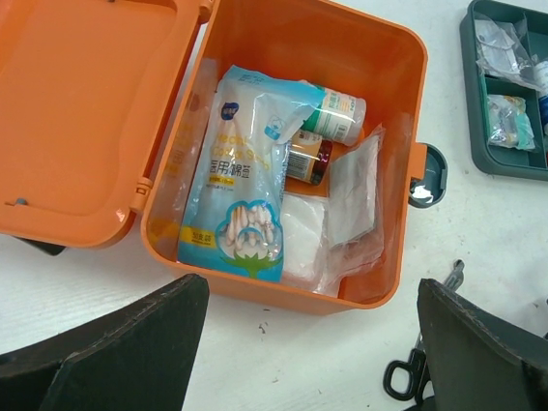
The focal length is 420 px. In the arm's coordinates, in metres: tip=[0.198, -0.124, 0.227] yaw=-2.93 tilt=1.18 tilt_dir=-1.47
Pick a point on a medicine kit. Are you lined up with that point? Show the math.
Medicine kit: at (400, 87)
Going straight down, the gripper lands at: (251, 327)
Error right in the image ≈ 0.100 m
Error up in the image ≈ 0.186 m
Image right, in the arm's axes = (cos(yaw), sin(yaw)) = (cos(-2.93), sin(-2.93)) = (-0.978, -0.210)
Image up, in the arm's axes = (-sin(yaw), cos(yaw)) = (0.210, -0.978)
Move = error right * image right + error up * image up = 0.100 * (-0.978, -0.210) + 0.186 * (0.210, -0.978) = (-0.059, -0.203) m
Target = tip + move = (0.198, -0.124) + (-0.059, -0.203) = (0.139, -0.327) m
Length of the move = sqrt((-0.059)^2 + (-0.203)^2) = 0.211 m
Lined up (within 0.02 m)? 0.211 >= 0.02, so no
